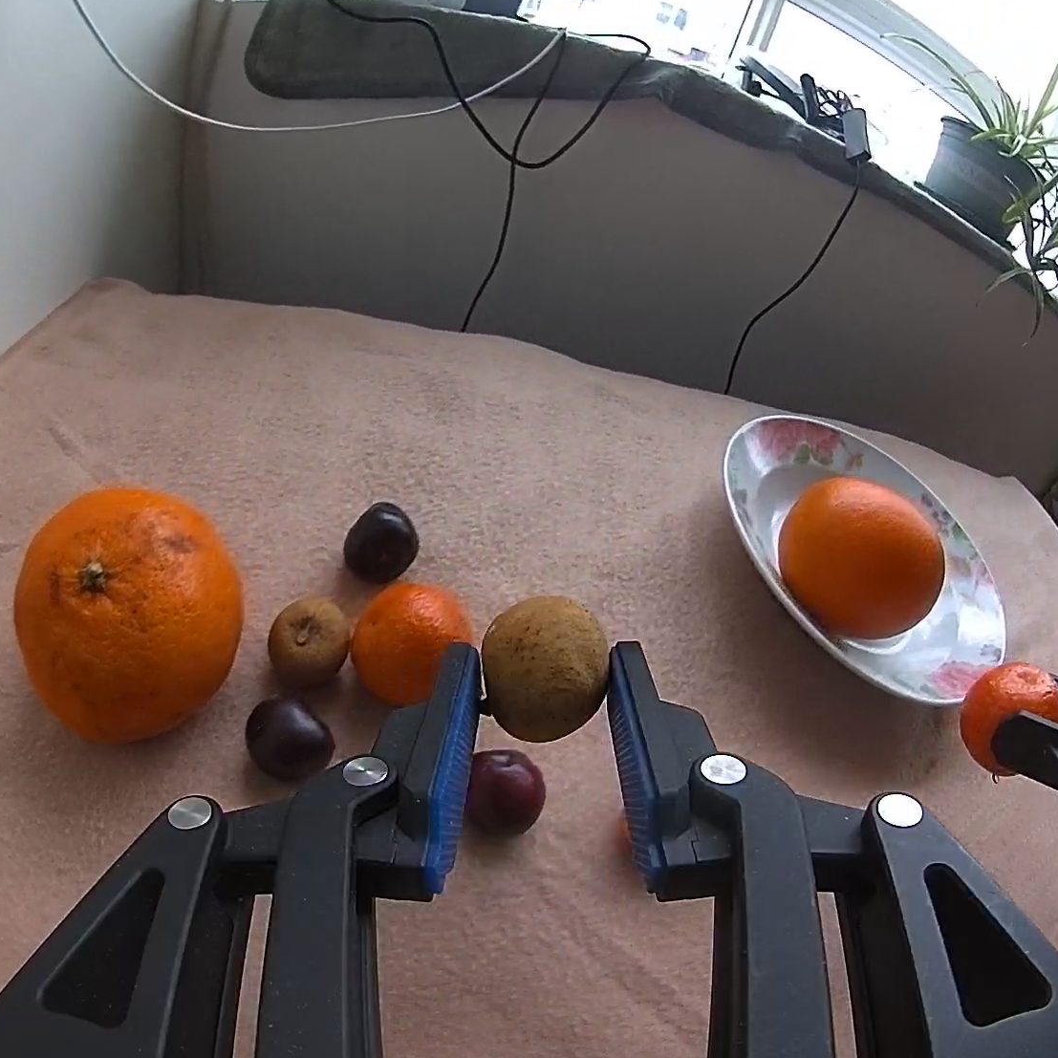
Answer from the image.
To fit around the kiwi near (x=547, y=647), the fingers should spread 2.5 cm.
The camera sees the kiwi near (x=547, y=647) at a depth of 11.2 cm.
